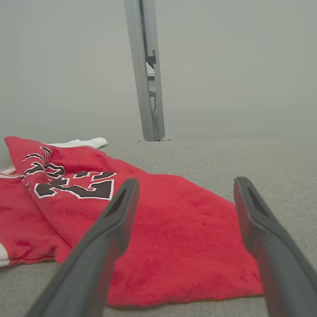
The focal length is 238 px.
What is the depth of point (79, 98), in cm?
70.6
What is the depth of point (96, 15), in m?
0.60
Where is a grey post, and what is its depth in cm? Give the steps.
Pixel: (141, 59)
Opposite edges: (132, 58), (157, 55)
Span in the image = √((157 − 132)² + (58 − 55)²) = 25 px
Real span ≈ 6.8 cm
Distance from the camera = focal length × real span ÷ span in the image = 238 × 6.8 ÷ 25 = 64.7 cm
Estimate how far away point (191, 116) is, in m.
0.72
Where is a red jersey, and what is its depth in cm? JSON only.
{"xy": [174, 240], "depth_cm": 21.0}
